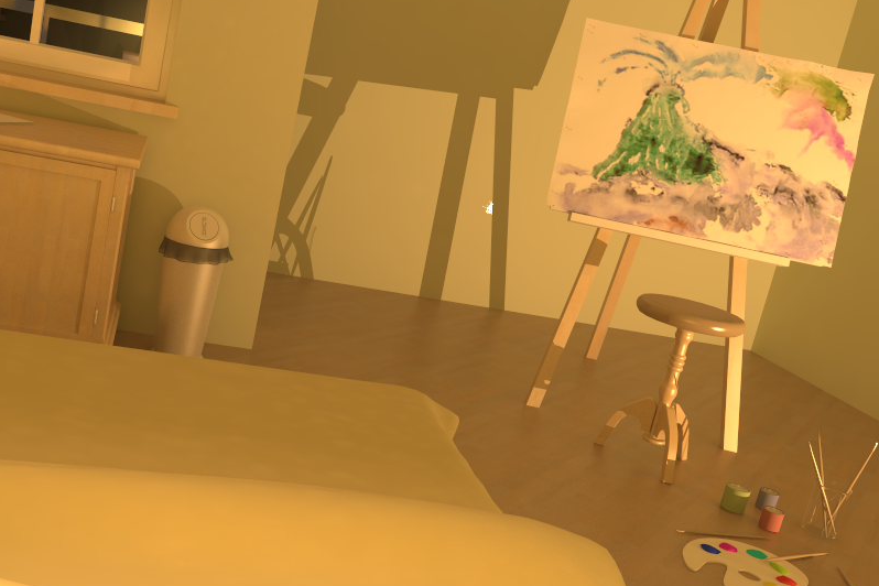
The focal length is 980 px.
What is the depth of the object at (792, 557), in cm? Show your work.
Edge pixels: (764, 560), (827, 554)
True size ≈ 17.7 cm
Size in pixels = √((827 − 764)² + (560 − 554)²) = 63 px
Depth = focal length × true size ÷ size in pixels = 980 × 17.7 ÷ 63 = 275.3 cm
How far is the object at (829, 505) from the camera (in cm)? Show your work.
Edge pixels: (832, 487), (817, 535)
True size ≈ 15.3 cm
Size in pixels = √((832 − 817)² + (535 − 487)²) = 50 px
Depth = focal length × true size ÷ size in pixels = 980 × 15.3 ÷ 50 = 299.9 cm
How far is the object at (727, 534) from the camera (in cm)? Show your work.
Edge pixels: (676, 531), (767, 538)
True size ≈ 26.5 cm
Size in pixels = √((767 − 676)² + (538 − 531)²) = 91 px
Depth = focal length × true size ÷ size in pixels = 980 × 26.5 ÷ 91 = 285.4 cm
